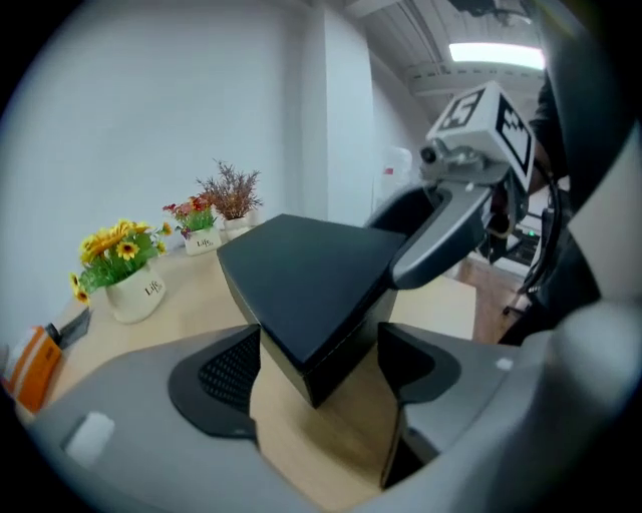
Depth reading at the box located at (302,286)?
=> 9.7cm
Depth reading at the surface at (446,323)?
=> 17.9cm
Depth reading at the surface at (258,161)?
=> 75.1cm
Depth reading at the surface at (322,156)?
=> 80.1cm
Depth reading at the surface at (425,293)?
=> 24.6cm
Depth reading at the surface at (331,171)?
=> 82.7cm
